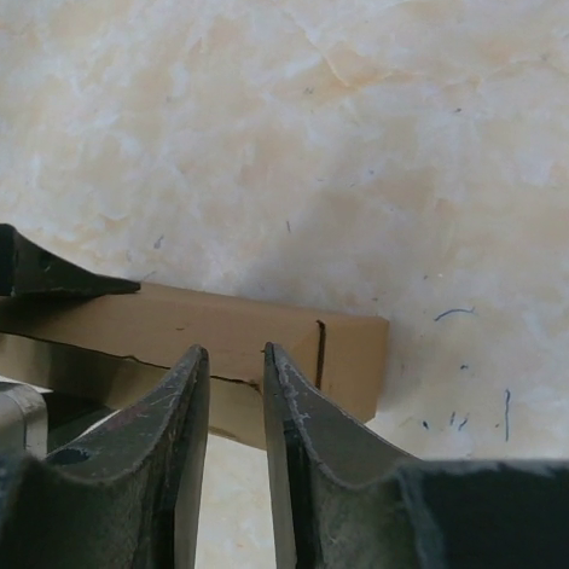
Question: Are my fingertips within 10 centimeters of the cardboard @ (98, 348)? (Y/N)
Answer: Y

